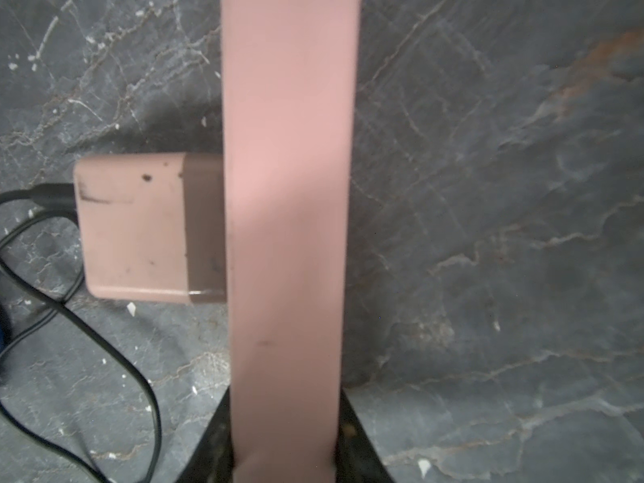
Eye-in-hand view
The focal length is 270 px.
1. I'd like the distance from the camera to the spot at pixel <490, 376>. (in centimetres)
Depth: 10.8 centimetres.
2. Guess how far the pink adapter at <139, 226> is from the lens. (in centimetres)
7.4 centimetres from the camera.
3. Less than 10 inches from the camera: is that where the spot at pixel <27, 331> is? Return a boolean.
True
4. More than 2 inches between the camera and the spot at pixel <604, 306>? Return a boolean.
True
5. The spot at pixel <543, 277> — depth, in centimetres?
10.1 centimetres or so.
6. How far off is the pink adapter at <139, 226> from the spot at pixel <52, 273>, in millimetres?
About 88 millimetres apart.
